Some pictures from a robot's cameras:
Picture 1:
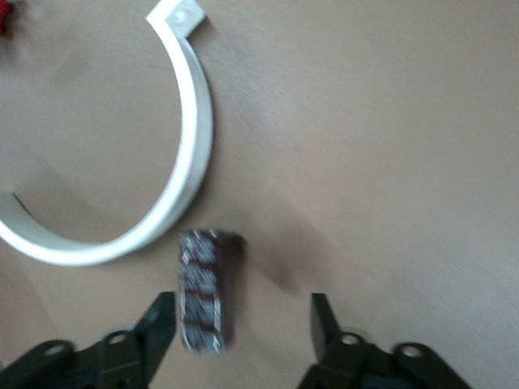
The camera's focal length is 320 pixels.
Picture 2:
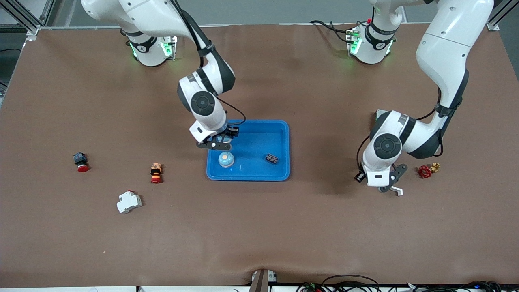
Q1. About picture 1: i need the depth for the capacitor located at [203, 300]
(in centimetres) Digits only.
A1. 16.4

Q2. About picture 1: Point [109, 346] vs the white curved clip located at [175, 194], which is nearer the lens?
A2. point [109, 346]

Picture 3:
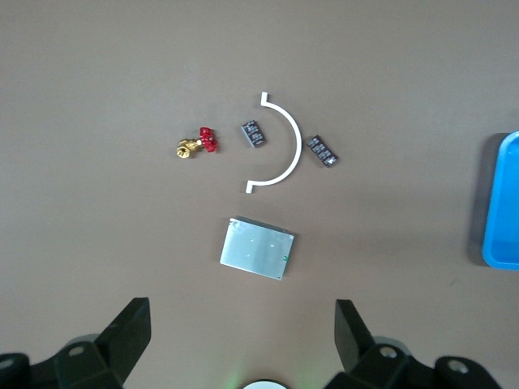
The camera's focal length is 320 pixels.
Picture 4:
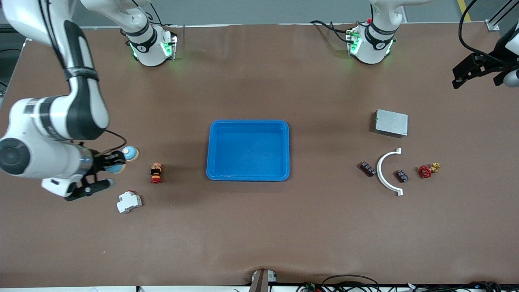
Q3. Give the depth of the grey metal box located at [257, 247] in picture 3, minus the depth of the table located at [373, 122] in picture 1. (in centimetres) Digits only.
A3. 46.1

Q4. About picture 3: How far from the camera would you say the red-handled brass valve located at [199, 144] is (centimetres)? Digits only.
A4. 62.1

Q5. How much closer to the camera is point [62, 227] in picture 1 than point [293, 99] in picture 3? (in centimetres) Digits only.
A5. 40.8

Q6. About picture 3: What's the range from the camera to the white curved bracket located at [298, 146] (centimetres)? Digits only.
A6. 61.2

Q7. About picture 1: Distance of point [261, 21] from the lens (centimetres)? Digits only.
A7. 17.7

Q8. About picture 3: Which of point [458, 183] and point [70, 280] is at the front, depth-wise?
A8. point [458, 183]

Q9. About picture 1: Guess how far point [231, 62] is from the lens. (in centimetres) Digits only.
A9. 18.1

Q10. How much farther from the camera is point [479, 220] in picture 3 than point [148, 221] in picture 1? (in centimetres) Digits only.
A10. 44.5

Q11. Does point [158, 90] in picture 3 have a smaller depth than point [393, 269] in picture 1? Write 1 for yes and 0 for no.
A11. 0

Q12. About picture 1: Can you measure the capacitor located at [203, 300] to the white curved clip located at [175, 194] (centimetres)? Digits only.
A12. 5.8

